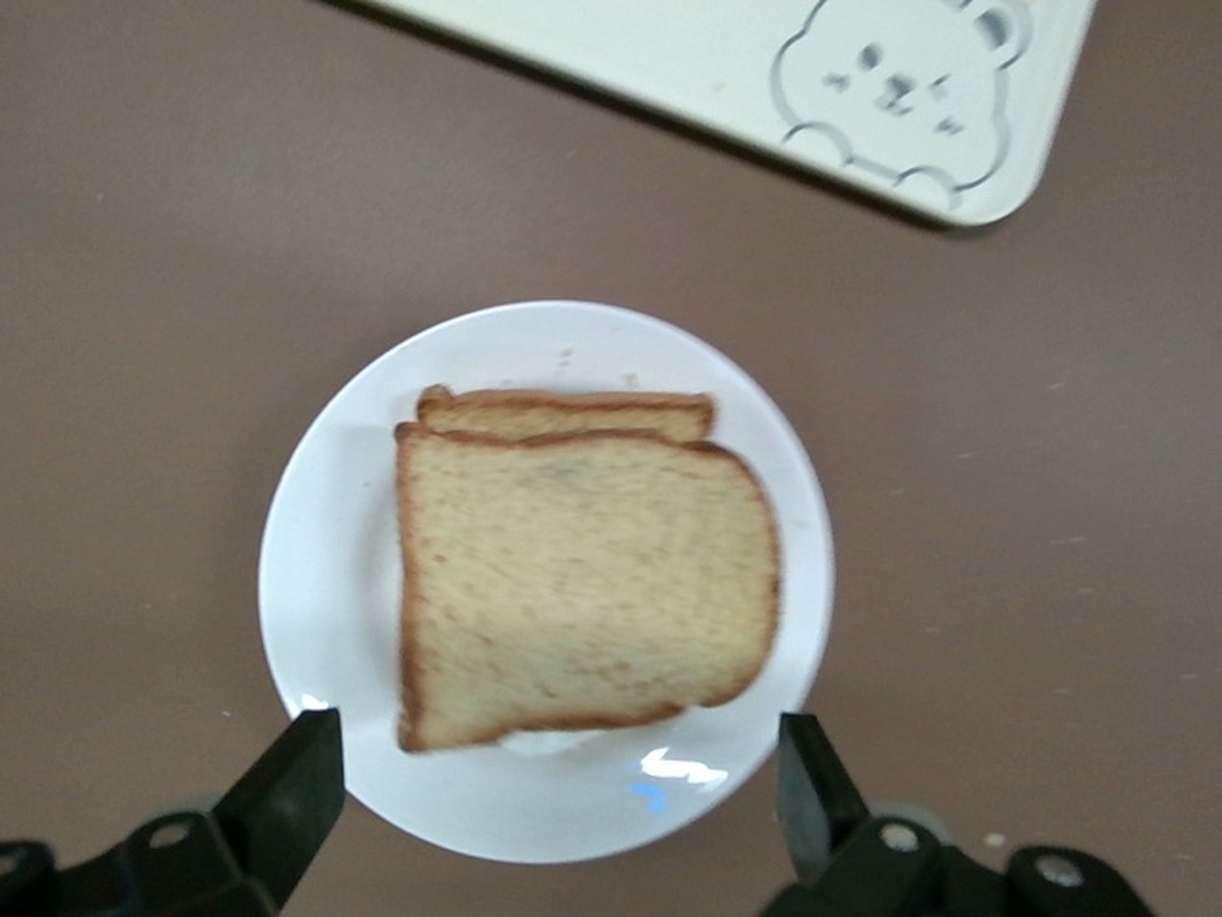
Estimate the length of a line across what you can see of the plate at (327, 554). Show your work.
True size: about 22.8 cm
Edges: (375, 362), (723, 800)
Size in pixels = sqrt((723 - 375)^2 + (800 - 362)^2) = 559 px
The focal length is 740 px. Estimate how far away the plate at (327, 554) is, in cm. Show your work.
Distance from the camera = focal length * true size / size in pixels = 740 * 22.8 / 559 = 30.2 cm
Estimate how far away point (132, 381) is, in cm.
29.9
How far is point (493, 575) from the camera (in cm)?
26.2
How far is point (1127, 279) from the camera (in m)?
0.357
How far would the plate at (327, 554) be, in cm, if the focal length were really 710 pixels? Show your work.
Distance from the camera = focal length * true size / size in pixels = 710 * 22.8 / 559 = 29.0 cm
